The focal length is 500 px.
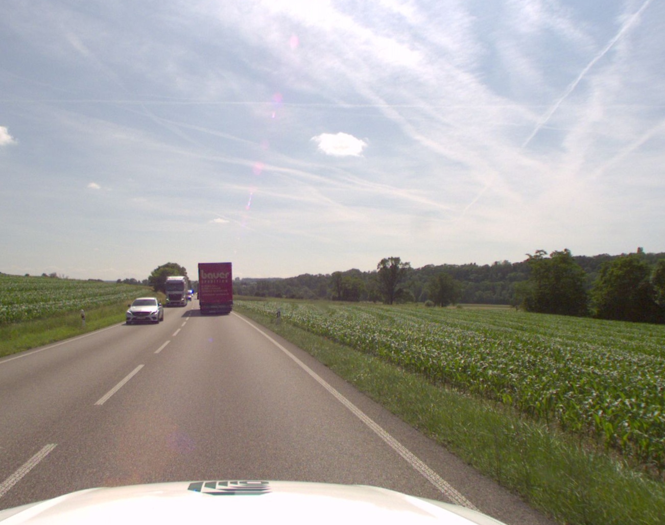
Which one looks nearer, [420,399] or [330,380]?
[420,399]

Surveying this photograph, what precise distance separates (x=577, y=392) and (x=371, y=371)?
399 cm

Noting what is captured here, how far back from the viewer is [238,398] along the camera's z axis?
701 cm

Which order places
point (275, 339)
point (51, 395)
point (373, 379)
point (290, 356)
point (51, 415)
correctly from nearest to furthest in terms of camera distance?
point (51, 415), point (51, 395), point (373, 379), point (290, 356), point (275, 339)

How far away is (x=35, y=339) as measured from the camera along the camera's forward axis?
15010 mm

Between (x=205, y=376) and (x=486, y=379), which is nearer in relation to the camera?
(x=205, y=376)

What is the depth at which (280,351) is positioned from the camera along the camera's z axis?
512 inches

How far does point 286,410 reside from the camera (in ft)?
20.9

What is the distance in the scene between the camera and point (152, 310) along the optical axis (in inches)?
1026

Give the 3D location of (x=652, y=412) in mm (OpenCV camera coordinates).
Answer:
(4339, 2135, 8100)

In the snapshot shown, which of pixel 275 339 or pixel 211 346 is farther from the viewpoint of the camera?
pixel 275 339

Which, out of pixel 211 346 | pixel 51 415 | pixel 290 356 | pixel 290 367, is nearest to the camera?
pixel 51 415

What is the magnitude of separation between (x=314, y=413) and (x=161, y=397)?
2341 millimetres

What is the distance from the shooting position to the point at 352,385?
8361 millimetres

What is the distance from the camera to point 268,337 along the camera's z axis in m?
17.1

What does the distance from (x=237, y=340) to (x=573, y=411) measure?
10246 millimetres

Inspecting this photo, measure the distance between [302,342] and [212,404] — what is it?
7867 mm

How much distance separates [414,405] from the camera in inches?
258

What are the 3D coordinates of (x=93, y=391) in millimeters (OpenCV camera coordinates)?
(-3809, 2026, 7146)

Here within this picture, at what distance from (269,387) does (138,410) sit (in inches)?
94.1

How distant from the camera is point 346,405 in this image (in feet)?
22.1

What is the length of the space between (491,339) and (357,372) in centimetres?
1728

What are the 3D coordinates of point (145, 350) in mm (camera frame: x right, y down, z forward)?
(-5331, 2431, 13128)
